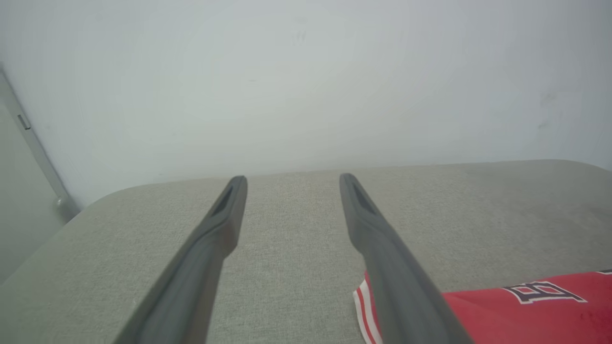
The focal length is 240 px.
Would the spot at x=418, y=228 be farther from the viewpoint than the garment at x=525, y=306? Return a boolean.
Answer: True
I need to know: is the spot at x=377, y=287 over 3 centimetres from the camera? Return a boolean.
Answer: True
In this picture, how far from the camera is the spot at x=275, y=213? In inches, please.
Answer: 13.7 inches
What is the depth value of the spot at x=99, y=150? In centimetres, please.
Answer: 58.7 centimetres
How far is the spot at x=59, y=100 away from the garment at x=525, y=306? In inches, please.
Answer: 34.7 inches
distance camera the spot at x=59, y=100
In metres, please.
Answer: 0.522 metres
